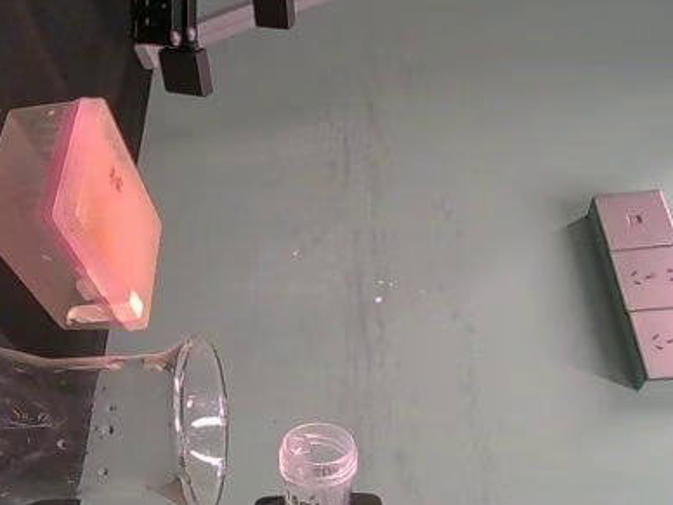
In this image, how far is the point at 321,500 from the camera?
0.146 metres

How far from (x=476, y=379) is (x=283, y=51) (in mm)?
643

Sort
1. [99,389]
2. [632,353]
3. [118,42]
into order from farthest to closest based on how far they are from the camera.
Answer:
[632,353] → [118,42] → [99,389]

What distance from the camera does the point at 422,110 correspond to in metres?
1.053

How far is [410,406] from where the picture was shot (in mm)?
803

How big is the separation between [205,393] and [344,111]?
0.926 metres

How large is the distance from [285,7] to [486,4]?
942 millimetres

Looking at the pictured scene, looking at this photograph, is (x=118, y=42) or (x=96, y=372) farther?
(x=118, y=42)

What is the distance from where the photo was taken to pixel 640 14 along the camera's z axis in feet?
3.687

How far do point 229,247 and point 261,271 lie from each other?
0.203 feet

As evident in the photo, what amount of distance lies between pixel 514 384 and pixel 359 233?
28.4 centimetres

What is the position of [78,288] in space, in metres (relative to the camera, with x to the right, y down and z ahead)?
(-0.141, 0.020, 0.363)

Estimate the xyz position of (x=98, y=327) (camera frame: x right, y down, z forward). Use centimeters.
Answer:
(-14.6, 4.6, 40.8)

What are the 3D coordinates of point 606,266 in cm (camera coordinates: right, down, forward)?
(33.1, 1.8, 86.5)

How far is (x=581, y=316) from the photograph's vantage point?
0.853m

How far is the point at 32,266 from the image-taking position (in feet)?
1.162

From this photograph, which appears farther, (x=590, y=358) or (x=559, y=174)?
(x=559, y=174)

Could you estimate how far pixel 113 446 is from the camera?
5.82 inches

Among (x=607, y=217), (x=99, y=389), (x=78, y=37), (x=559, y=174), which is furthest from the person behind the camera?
(x=559, y=174)

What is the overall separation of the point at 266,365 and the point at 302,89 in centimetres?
47.5

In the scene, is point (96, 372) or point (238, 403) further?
point (238, 403)

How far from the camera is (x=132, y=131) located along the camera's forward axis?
56.5 cm

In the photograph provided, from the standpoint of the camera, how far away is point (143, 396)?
0.149m
